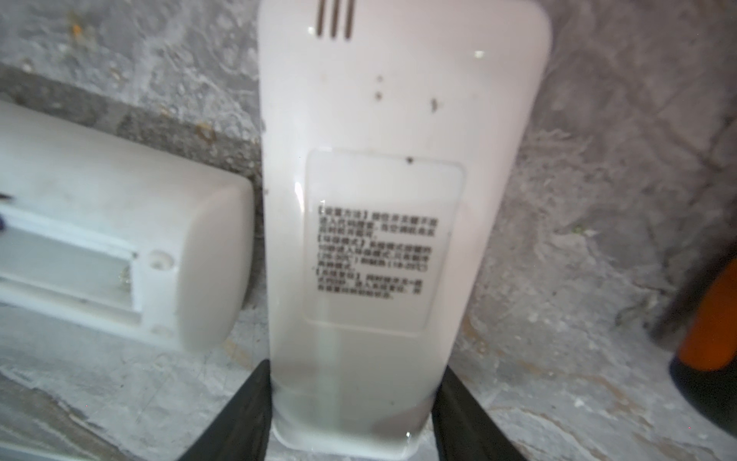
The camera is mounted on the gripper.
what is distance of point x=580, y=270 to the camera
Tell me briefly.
Point x=580, y=270 has a depth from the camera of 3.1 inches.
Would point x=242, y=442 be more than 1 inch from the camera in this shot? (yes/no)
Yes.
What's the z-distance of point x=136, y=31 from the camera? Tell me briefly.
The camera is separated from point x=136, y=31 by 2.4 inches.
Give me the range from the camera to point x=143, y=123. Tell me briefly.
The z-distance from the camera to point x=143, y=123 is 2.7 inches.
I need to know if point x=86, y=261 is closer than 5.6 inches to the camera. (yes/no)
Yes.
